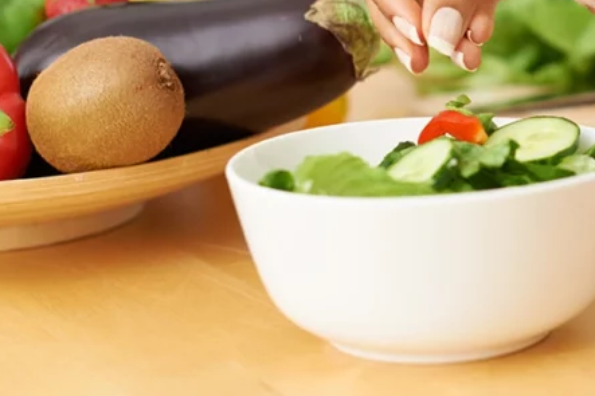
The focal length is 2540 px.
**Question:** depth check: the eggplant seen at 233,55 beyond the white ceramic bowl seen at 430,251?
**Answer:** yes

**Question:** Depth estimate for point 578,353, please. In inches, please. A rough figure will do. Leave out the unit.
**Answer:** 37

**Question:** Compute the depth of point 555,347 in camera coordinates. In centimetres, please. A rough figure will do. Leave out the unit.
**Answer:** 94

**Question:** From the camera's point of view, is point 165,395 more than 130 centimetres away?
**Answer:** no

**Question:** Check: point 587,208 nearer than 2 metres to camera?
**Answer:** yes

